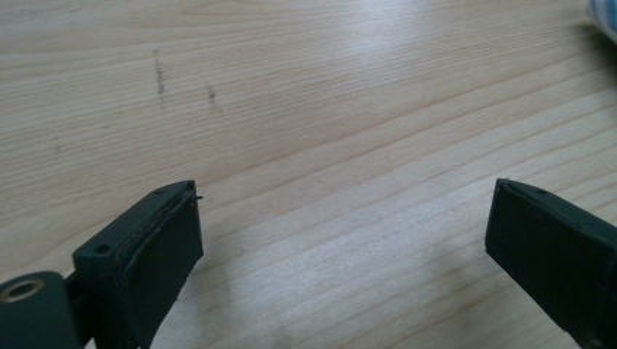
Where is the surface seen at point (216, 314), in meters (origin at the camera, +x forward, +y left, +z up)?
(0.097, 0.029, -0.043)

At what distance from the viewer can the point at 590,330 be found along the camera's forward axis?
0.063 m

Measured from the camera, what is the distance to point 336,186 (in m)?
0.119

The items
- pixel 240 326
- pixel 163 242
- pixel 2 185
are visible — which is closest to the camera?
pixel 163 242

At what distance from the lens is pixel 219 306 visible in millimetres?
98

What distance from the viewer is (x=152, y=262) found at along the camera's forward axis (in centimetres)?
6.6

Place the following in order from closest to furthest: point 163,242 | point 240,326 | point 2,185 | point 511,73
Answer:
point 163,242 < point 240,326 < point 2,185 < point 511,73

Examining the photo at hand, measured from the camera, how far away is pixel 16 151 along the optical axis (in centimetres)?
12.5

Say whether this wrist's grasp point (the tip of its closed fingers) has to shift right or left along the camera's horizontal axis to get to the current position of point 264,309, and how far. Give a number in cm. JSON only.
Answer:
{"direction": "left", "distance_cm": 2.4}

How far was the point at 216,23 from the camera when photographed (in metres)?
0.163

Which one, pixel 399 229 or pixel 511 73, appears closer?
pixel 399 229

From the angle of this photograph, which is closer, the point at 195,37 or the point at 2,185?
the point at 2,185

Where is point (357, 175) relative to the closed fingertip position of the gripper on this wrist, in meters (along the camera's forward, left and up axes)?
(0.008, -0.009, 0.007)

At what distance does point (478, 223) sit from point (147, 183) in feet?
0.401

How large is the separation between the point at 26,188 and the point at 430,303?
149 mm

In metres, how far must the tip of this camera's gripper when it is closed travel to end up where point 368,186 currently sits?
0.014

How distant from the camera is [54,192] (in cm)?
11.6

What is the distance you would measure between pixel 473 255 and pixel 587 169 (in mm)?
63

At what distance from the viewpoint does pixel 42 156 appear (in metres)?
0.124

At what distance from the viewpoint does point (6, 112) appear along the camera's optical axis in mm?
134

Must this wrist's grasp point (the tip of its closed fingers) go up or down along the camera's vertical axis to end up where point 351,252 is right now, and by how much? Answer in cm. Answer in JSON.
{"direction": "down", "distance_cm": 1.9}

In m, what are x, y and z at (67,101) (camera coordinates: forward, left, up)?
(0.137, 0.106, 0.032)

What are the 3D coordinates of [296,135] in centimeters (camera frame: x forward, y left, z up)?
(13.0, 0.5, 1.6)

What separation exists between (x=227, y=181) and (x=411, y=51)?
0.355 feet

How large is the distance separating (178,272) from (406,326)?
0.069 m

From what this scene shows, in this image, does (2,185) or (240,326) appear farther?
(2,185)

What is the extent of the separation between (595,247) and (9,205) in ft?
0.565
